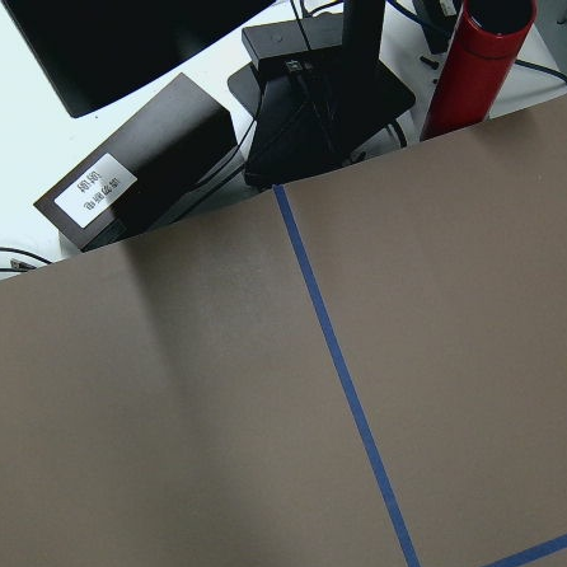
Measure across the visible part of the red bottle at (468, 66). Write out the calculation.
Actual size ≈ 6.1 cm
Endpoints: (445, 59), (505, 78)
Size in the image = sqrt((505 - 445)^2 + (78 - 59)^2) = 63 px
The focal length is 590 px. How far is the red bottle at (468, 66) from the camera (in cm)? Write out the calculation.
Distance from the camera = focal length * actual size / size in the image = 590 * 6.1 / 63 = 57.1 cm
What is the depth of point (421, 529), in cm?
51.2
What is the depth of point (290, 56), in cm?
68.8
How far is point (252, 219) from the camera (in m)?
0.591
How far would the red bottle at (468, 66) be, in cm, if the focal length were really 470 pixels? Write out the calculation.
Distance from the camera = focal length * actual size / size in the image = 470 * 6.1 / 63 = 45.5 cm
